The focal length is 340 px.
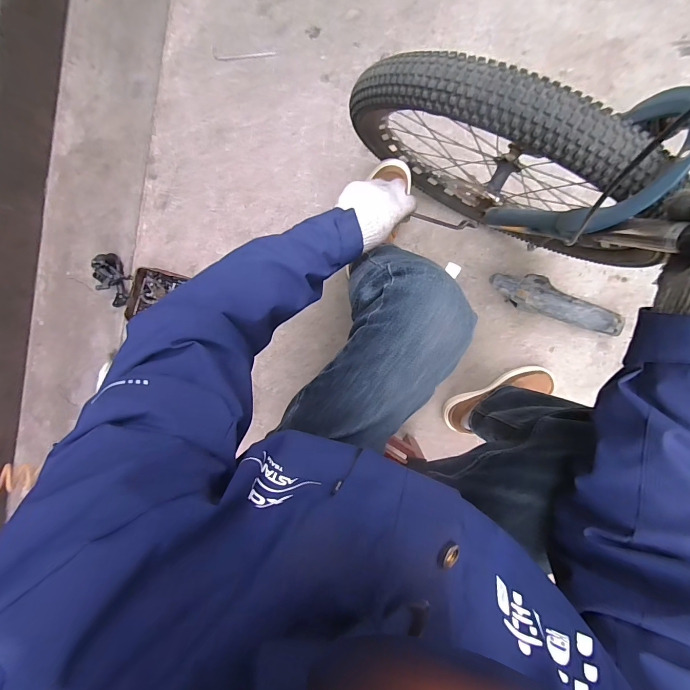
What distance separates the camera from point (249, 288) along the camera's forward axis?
14.72 inches

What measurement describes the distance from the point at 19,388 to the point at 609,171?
4.474 feet

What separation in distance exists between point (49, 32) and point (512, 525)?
1.366 meters

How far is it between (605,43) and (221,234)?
102.0 cm

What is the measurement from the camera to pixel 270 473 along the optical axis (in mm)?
277

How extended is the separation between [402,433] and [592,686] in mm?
679

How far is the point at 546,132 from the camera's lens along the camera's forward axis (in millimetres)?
334

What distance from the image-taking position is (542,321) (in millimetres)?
863

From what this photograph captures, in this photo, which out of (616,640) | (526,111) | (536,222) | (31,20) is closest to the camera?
(616,640)

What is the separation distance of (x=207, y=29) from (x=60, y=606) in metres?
1.128

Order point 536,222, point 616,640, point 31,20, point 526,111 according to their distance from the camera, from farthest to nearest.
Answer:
1. point 31,20
2. point 536,222
3. point 526,111
4. point 616,640

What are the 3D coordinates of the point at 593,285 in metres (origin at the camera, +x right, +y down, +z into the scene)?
(0.613, -0.147, 0.841)

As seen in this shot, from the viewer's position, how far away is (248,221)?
0.873m

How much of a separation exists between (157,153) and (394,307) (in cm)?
84.6

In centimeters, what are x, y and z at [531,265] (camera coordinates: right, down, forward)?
(47.2, -20.0, 86.7)

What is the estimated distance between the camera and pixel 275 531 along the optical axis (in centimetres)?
21.5

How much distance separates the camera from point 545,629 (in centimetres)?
23.4

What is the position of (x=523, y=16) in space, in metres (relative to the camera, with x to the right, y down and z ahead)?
(0.420, -0.776, 0.818)

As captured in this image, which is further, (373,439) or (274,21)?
(274,21)

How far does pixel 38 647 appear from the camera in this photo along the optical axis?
0.131 metres

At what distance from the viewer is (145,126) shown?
85.7 cm

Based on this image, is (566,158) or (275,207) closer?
(566,158)

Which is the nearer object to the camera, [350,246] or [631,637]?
[631,637]
